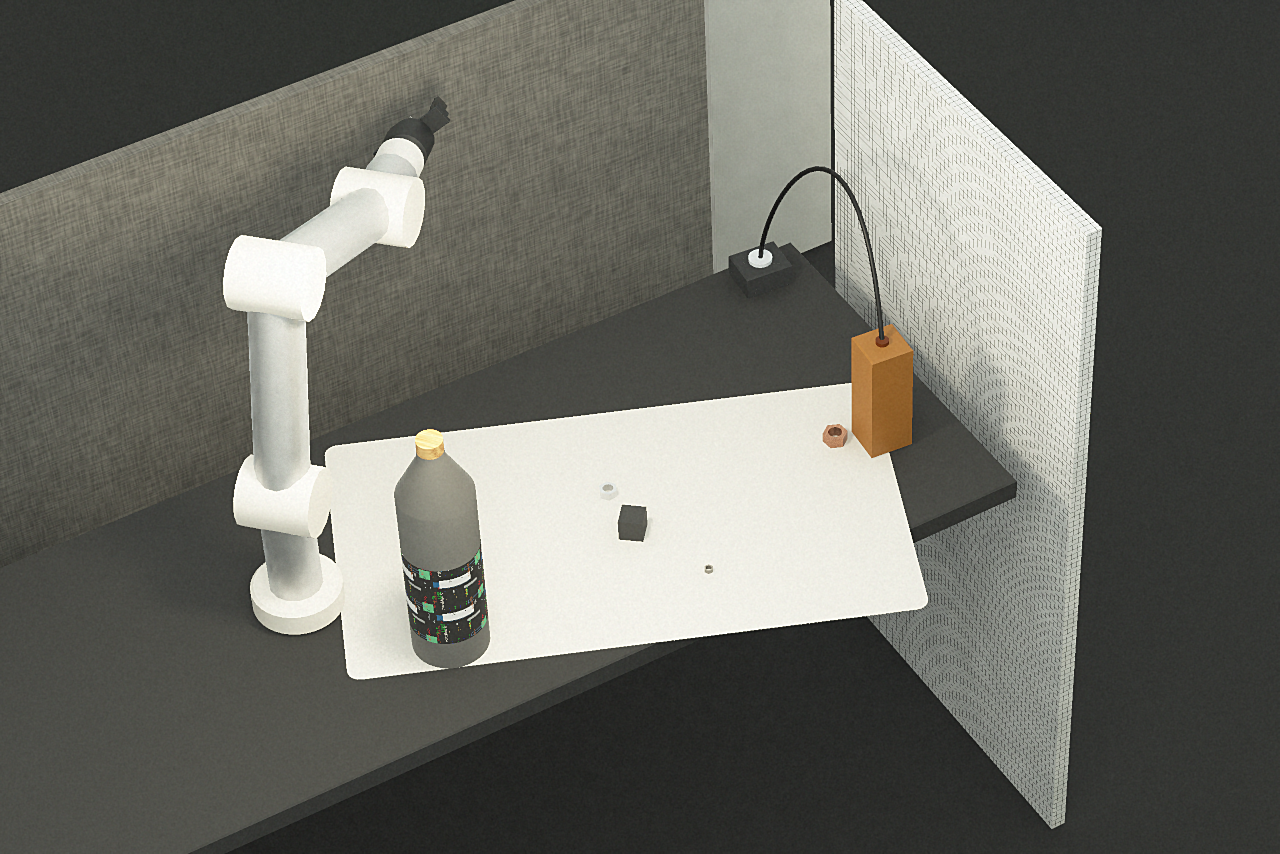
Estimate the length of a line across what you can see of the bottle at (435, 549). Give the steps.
Actual size ≈ 8.5 cm
Edge pixels: (401, 553), (480, 545)
Size in the image = sqrt((480 - 401)^2 + (553 - 545)^2) = 79 px
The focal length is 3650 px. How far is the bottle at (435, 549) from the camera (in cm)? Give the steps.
Distance from the camera = focal length * actual size / size in the image = 3650 * 8.5 / 79 = 392.7 cm
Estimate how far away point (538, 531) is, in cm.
420.2
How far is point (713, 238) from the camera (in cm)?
542.9
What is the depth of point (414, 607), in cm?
400.6
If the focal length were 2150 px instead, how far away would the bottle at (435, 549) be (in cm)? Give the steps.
Distance from the camera = focal length * actual size / size in the image = 2150 * 8.5 / 79 = 231.3 cm
